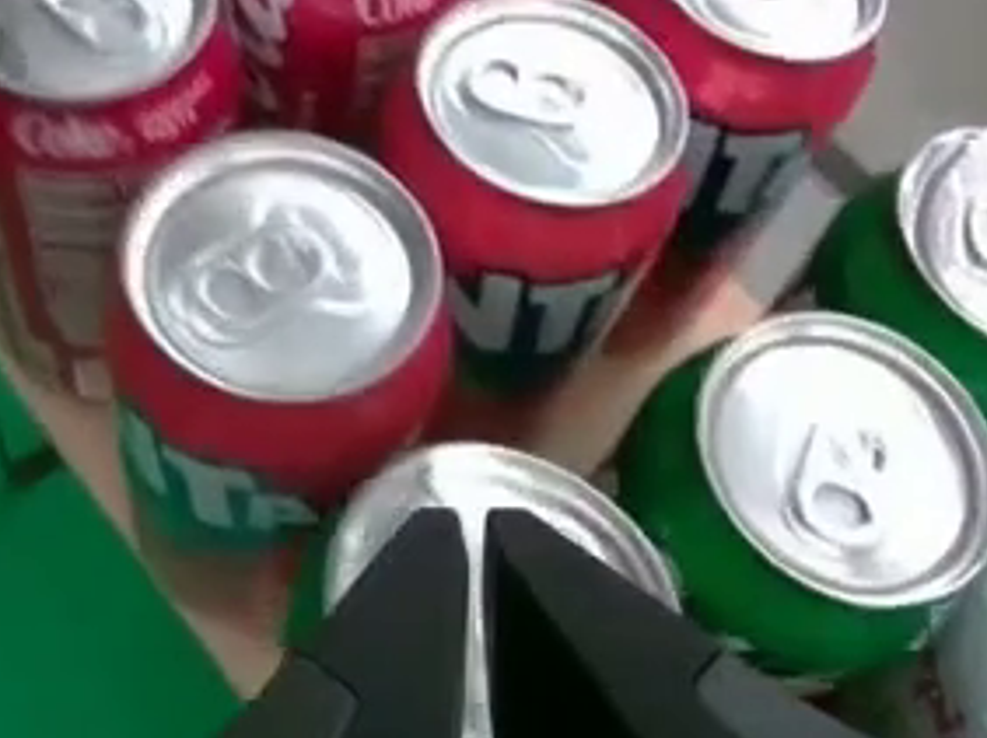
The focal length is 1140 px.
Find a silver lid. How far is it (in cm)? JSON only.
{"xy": [855, 470], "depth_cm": 18.7}
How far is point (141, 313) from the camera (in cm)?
18.6
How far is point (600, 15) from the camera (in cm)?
23.1
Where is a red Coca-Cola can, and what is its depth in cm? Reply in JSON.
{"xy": [106, 85], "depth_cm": 20.6}
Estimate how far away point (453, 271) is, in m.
0.219
